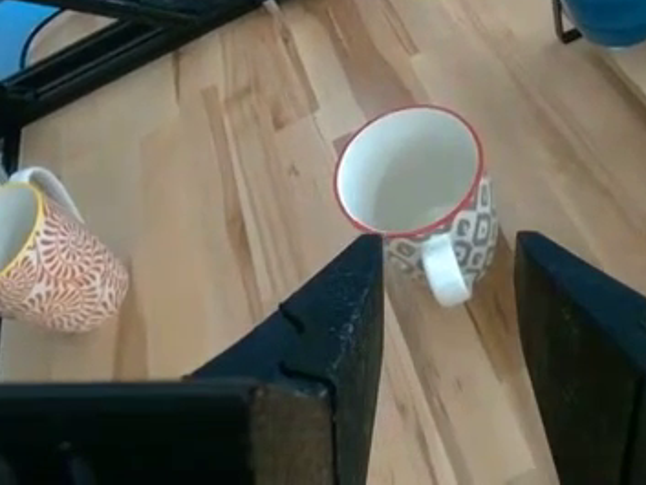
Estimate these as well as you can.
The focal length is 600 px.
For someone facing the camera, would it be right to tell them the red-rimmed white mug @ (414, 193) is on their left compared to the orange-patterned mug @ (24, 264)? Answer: yes
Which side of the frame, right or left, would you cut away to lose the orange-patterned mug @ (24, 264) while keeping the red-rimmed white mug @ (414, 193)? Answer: left
